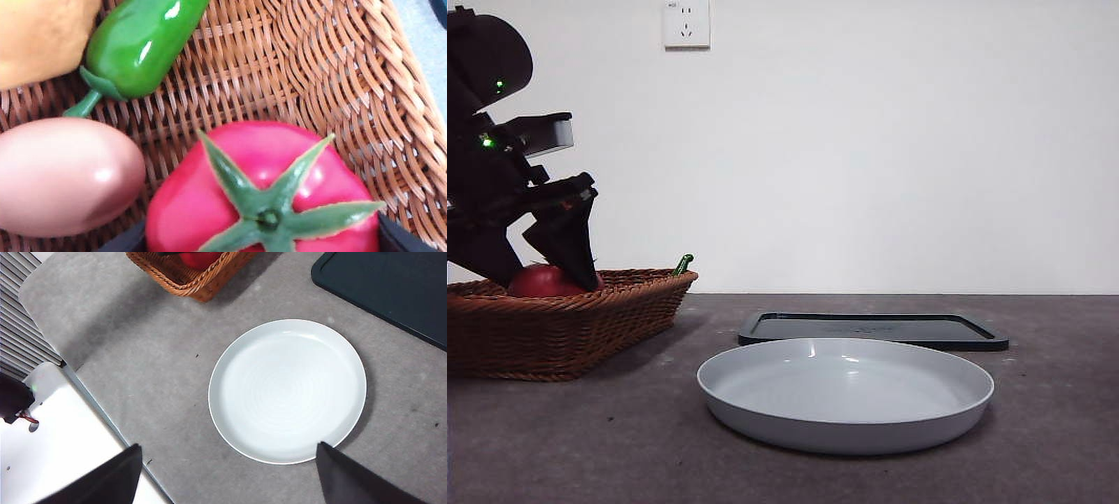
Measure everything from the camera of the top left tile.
**Question:** camera image wise should i go up or down to be aiming at the pale pink fruit @ (62, 176)
(1) up (2) down
**Answer:** (1)

**Question:** Verify: TCP axis passes within 2.5 centimetres of the wicker basket @ (326, 43).
(1) No (2) Yes
**Answer:** (1)

**Question:** How far above or below the gripper's pointing line does the green pepper @ (162, 13) sit in the in-hand camera?
(1) 6 centimetres down (2) 6 centimetres up
**Answer:** (2)

